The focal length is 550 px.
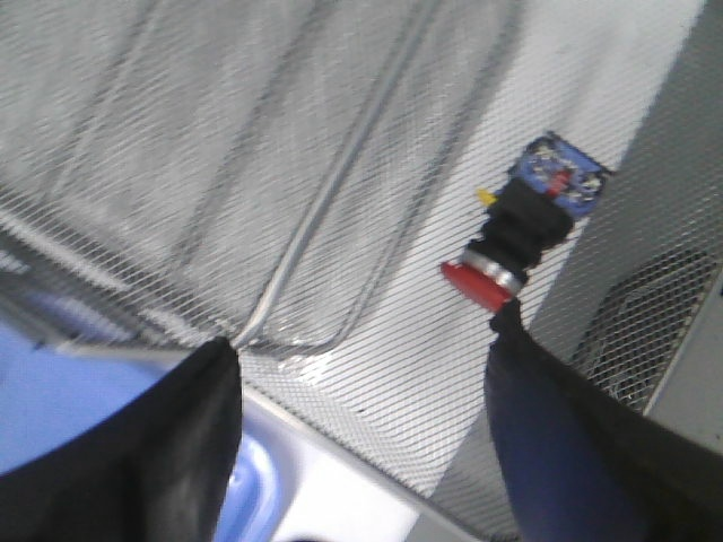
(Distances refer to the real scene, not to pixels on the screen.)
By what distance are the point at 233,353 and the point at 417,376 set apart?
25.2 cm

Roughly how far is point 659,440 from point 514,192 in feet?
0.528

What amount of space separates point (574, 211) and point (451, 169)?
0.137 metres

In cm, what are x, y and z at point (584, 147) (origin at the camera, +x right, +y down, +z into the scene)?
(13.6, -6.1, 34.2)

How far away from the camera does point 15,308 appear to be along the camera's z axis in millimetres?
183

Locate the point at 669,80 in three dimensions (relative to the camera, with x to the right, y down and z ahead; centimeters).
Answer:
(18.7, -10.0, 34.0)

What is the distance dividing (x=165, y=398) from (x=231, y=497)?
31.1 cm

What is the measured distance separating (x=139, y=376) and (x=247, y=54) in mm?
221

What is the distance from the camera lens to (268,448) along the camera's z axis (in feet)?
1.093

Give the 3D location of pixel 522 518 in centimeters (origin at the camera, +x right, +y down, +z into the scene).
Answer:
(2.9, 4.9, 10.1)

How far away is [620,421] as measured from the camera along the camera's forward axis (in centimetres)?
7.8

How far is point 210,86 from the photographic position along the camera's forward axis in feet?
1.206

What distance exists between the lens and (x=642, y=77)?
0.340m

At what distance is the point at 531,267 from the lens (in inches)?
9.01

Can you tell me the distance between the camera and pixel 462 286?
0.236m

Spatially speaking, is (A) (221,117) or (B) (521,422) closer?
(B) (521,422)

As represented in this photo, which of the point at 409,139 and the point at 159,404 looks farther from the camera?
the point at 409,139

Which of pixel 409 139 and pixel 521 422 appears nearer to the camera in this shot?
pixel 521 422

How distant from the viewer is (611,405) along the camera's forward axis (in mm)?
82

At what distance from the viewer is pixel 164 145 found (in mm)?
369

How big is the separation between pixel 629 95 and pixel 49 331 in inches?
13.04
